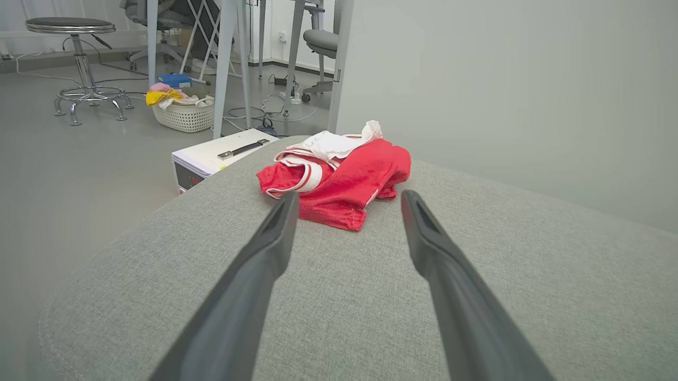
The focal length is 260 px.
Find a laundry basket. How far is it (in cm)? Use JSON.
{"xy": [184, 118], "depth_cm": 123.8}
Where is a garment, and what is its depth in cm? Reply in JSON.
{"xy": [337, 189], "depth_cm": 31.1}
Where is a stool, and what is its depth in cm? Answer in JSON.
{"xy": [90, 93], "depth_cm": 131.0}
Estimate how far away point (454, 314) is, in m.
0.06
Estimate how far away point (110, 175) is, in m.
0.96
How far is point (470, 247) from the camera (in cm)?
29.9
